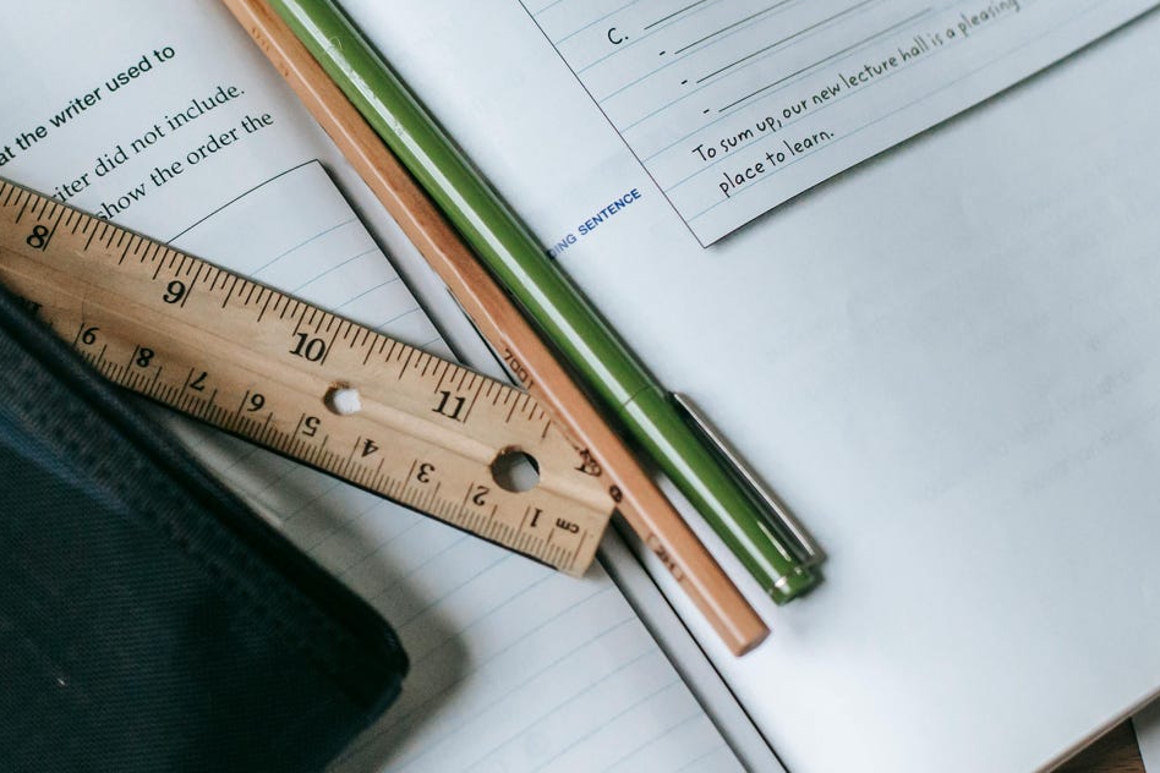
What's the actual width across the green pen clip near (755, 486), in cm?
0.4

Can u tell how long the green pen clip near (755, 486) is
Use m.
0.039

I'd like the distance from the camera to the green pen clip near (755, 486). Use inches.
12.0

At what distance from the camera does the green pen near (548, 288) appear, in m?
0.312

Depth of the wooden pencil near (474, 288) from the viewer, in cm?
31.6

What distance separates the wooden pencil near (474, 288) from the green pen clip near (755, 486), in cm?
5.9

